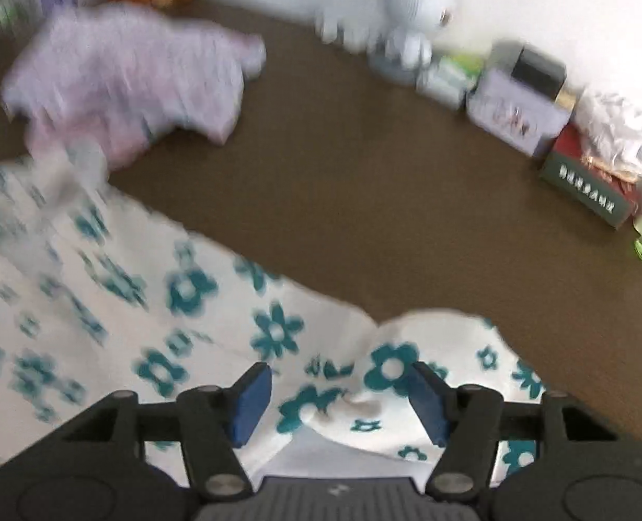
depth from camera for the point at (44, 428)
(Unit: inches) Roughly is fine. Approximately 6 inches
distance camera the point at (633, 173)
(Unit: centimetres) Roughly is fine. Approximately 30 centimetres
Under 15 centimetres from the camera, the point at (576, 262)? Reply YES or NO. NO
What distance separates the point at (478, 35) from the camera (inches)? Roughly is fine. Approximately 15 inches
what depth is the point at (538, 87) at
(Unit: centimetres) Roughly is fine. Approximately 33 centimetres
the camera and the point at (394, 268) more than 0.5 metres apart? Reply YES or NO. NO
